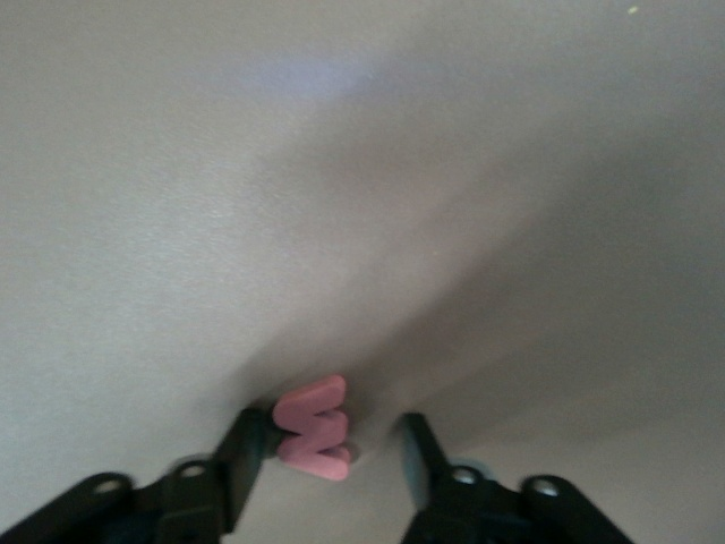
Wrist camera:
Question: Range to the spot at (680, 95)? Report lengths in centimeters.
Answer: 12.7 centimetres.

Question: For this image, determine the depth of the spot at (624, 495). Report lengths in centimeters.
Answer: 15.4 centimetres.

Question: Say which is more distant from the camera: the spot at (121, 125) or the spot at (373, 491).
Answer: The spot at (373, 491).

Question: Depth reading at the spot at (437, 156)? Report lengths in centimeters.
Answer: 13.3 centimetres.

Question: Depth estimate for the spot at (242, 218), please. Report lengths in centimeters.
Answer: 14.0 centimetres.

